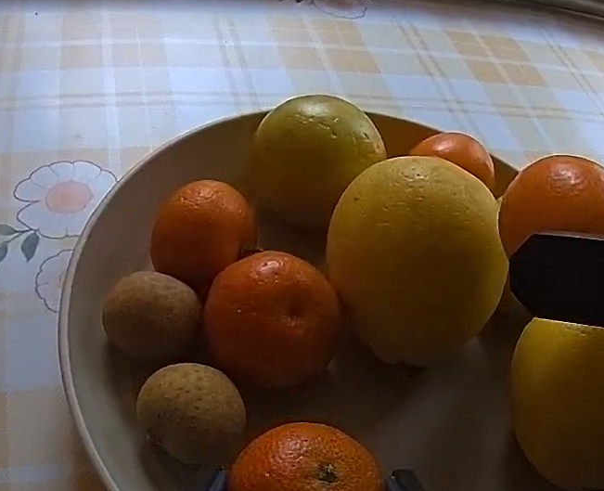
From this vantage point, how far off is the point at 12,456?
Around 17.6 cm.

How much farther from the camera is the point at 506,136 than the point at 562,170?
The point at 506,136 is 16.9 cm farther back.

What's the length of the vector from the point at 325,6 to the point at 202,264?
Somewhere around 22.6 cm.

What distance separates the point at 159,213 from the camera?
20.5 cm.

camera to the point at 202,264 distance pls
Its depth is about 20.1 cm.

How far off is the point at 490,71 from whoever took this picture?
It's roughly 36.9 cm from the lens.

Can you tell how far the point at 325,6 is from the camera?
37.4 cm from the camera.

